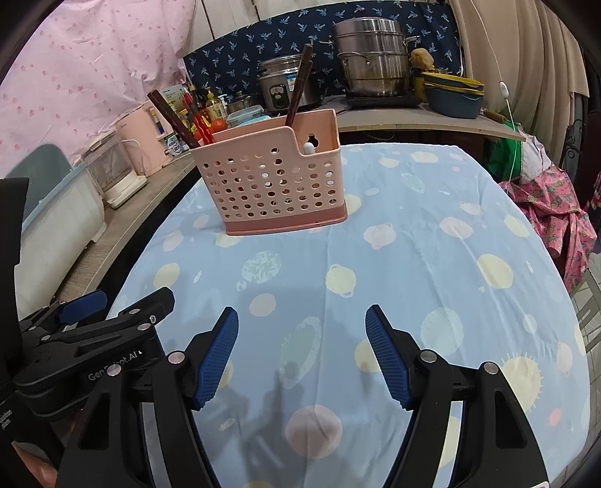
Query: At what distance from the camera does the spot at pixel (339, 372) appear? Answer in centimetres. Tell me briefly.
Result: Roughly 18.0 cm.
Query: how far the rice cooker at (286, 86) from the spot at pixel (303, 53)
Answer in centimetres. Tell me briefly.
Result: 72.7 cm
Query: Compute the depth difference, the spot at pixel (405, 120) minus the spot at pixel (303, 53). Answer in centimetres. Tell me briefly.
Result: It's 39.0 cm farther away.
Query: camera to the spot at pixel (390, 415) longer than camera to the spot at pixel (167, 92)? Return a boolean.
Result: false
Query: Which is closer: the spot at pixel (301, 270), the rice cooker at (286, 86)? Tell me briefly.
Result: The spot at pixel (301, 270) is nearer the lens.
